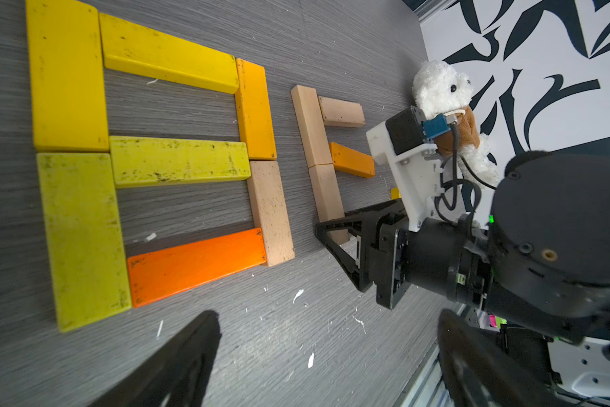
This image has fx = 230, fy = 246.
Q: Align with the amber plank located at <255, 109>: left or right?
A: Left
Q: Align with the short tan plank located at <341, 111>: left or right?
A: Right
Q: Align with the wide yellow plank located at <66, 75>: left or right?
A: Left
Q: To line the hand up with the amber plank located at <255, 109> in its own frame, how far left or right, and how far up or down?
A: 6.4 cm to the left and 5.9 cm up
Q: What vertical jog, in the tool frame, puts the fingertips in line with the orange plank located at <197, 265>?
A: 2.5 cm down
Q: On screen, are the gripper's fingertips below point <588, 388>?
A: No
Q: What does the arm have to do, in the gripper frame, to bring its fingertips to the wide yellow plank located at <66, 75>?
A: 15.0 cm to the left, 8.7 cm up and 8.6 cm forward
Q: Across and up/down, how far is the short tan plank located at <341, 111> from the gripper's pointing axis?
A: 2.7 cm to the right and 4.5 cm up
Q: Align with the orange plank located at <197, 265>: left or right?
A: Left
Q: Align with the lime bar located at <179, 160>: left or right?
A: Left
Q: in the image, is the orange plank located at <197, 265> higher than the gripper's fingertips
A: Yes
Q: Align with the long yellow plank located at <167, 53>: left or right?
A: Left
